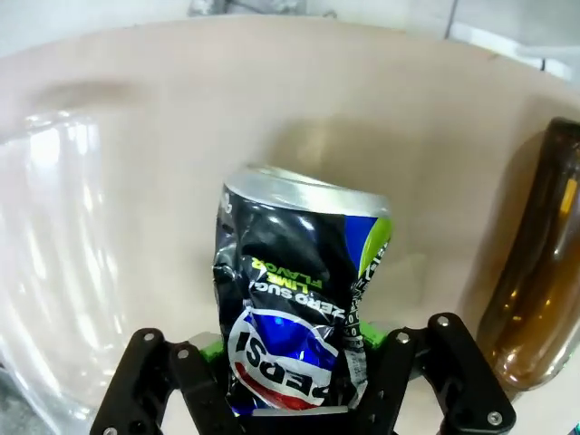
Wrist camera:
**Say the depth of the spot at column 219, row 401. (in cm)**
The depth is 8.0 cm.

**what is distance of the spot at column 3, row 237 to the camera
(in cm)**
17.1 cm.

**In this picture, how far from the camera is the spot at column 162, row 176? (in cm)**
About 13.8 cm.

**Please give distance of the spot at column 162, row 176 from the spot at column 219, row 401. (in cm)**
Looks like 9.8 cm.

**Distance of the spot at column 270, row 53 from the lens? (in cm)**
I'd estimate 11.1 cm.

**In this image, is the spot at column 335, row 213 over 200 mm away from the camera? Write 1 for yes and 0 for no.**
0

